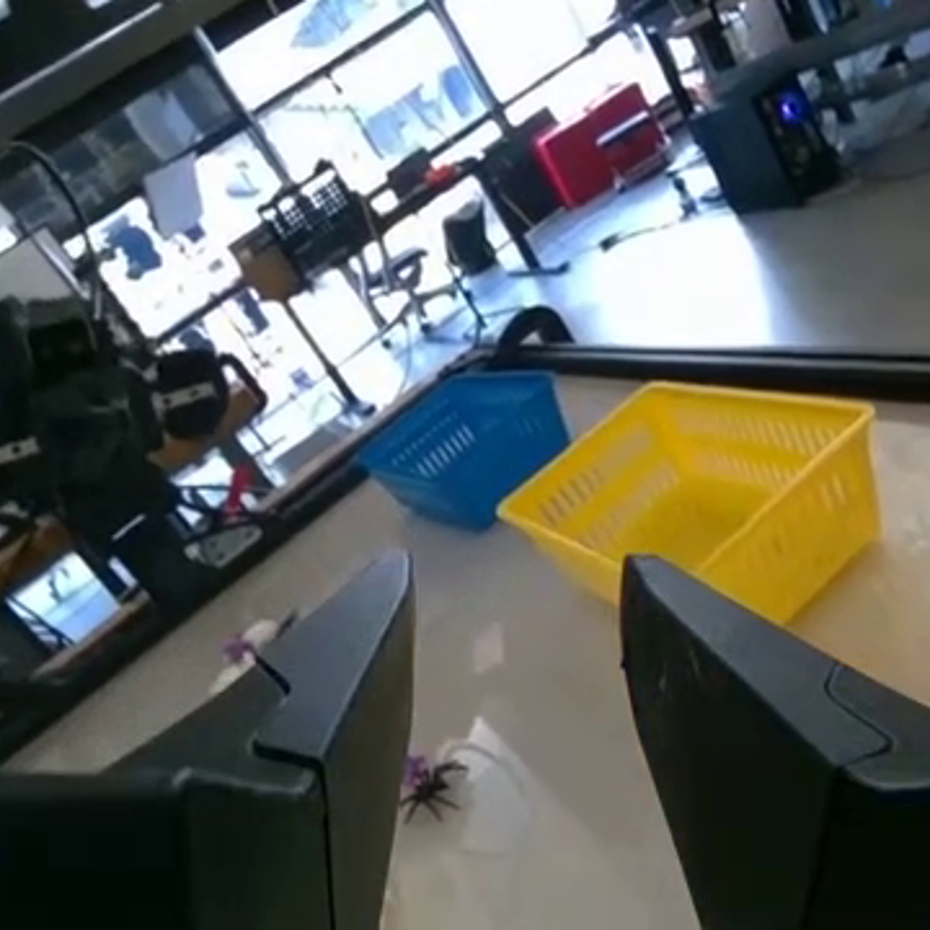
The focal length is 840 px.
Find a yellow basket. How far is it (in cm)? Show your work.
Pixel: (716, 479)
Opposite edges: (531, 479), (880, 521)
Size in the image = √((880 − 531)² + (521 − 479)²) = 352 px
Actual size ≈ 16.3 cm
Distance from the camera = focal length × actual size ÷ size in the image = 840 × 16.3 ÷ 352 = 38.9 cm
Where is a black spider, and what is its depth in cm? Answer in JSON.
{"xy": [424, 776], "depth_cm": 35.6}
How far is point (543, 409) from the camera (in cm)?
56.5
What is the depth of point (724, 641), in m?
0.082
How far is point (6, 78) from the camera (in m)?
3.261
